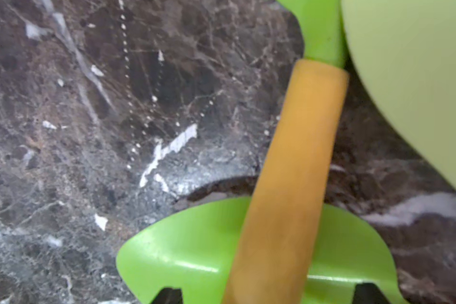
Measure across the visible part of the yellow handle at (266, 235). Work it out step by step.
Real span ≈ 2.1 cm
Endpoints: (241, 229), (314, 247)
Span in pixels = √((314 − 241)² + (247 − 229)²) = 75 px
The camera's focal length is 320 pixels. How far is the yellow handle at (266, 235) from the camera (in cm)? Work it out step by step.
Distance = focal length × real span / span in pixels = 320 × 2.1 / 75 = 9.0 cm
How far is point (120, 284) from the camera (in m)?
0.152
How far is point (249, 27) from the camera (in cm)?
11.3
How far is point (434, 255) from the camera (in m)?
0.109
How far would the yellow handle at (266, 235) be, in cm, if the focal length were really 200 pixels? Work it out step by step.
Distance = focal length × real span / span in pixels = 200 × 2.1 / 75 = 5.6 cm
